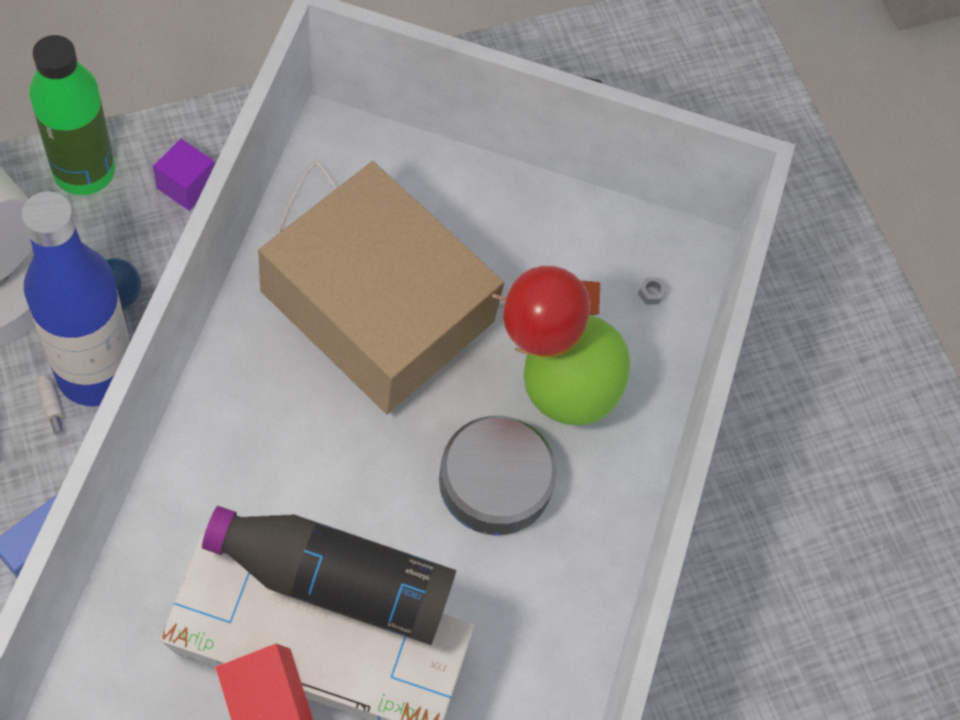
**Question:** What distance separates the box near (379, 285) from the bottle near (72, 302)?
**Answer:** 0.221 m

**Question:** What's the depth of the bottle near (72, 302) in this frame?
**Answer:** 1.017 m

**Question:** Give the 3D distance separating the spot at pixel (488, 687) and the can near (497, 475).
**Answer:** 0.151 m

**Question:** What is the Euclidean distance between the spot at pixel (570, 132) and the spot at pixel (696, 409)?
**Answer:** 0.251 m

**Question:** How far is the box near (379, 285) from where the picture was taken?
**Answer:** 1.116 m

**Question:** How far into the scene is the can near (497, 475), counting from the camera?
**Answer:** 1.117 m

